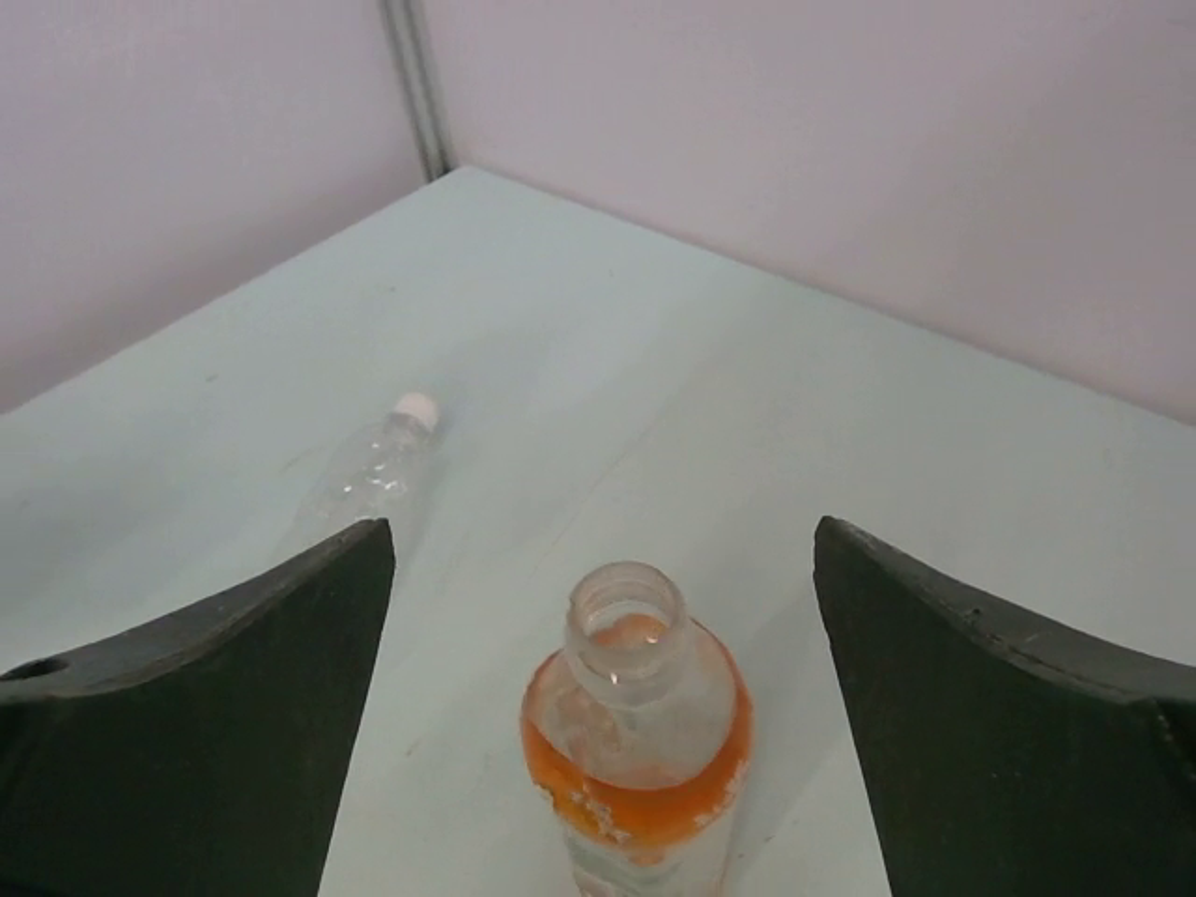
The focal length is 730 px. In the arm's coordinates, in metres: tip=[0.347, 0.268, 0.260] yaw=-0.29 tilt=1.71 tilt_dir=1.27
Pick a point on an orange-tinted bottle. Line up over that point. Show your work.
Orange-tinted bottle: at (636, 729)
Where the gripper would land: (611, 615)
Error right in the image ~ 0.004 m
Error up in the image ~ -0.012 m
Image right, in the arm's axes = (cos(yaw), sin(yaw)) = (cos(-0.29), sin(-0.29)) = (0.958, -0.286)
Image up, in the arm's axes = (-sin(yaw), cos(yaw)) = (0.286, 0.958)
Move = error right * image right + error up * image up = 0.004 * (0.958, -0.286) + (-0.012) * (0.286, 0.958) = (0.000, -0.013) m
New position = tip + move = (0.347, 0.268) + (0.000, -0.013) = (0.347, 0.255) m
Length of the move = sqrt(0.000**2 + (-0.013)**2) = 0.013 m
Lined up to begin with (within 0.02 m)? 0.013 < 0.02, so yes
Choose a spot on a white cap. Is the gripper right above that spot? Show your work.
White cap: at (417, 406)
Where the gripper would land: (611, 615)
Error right in the image ~ -0.140 m
Error up in the image ~ 0.276 m
Image right, in the arm's axes = (cos(yaw), sin(yaw)) = (cos(-0.29), sin(-0.29)) = (0.958, -0.286)
Image up, in the arm's axes = (-sin(yaw), cos(yaw)) = (0.286, 0.958)
Move = error right * image right + error up * image up = -0.140 * (0.958, -0.286) + 0.276 * (0.286, 0.958) = (-0.055, 0.304) m
New position = tip + move = (0.347, 0.268) + (-0.055, 0.304) = (0.292, 0.572) m
Length of the move = sqrt((-0.055)**2 + 0.304**2) = 0.309 m
Lined up (within 0.02 m)? 0.309 >= 0.02, so no
